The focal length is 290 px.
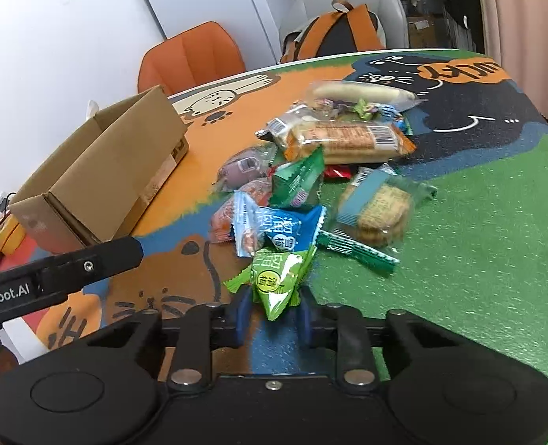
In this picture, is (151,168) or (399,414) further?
(151,168)

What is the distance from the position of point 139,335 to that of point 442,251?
6.59 inches

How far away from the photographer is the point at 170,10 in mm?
1035

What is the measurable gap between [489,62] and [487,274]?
41.4cm

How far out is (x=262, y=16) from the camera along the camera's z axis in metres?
0.999

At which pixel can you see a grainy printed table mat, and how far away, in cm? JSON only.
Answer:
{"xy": [482, 276], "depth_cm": 13.8}

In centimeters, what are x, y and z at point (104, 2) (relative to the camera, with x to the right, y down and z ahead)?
(-72.5, -93.9, 83.7)

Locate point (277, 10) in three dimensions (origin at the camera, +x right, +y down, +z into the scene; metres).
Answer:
(0.014, -0.912, 1.037)

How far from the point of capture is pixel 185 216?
277mm

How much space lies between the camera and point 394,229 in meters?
0.171

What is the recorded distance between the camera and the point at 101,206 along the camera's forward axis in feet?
0.796

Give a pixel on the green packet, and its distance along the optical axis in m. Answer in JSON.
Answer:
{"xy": [276, 281], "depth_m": 0.138}

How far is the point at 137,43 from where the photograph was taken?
1053 mm

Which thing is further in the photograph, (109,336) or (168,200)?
(168,200)

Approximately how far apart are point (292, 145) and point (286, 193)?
65 millimetres

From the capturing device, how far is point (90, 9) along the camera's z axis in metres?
0.790

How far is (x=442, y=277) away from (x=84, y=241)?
0.289 m

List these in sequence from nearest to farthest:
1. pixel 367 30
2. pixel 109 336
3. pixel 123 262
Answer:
pixel 109 336 → pixel 123 262 → pixel 367 30

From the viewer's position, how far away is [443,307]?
0.449 ft
